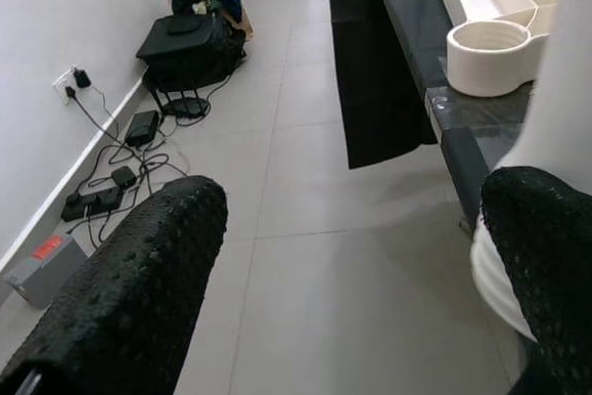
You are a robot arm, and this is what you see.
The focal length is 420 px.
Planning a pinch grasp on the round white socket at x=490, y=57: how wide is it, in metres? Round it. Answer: 0.06 metres
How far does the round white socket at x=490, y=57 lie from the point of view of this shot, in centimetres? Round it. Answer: 34 centimetres
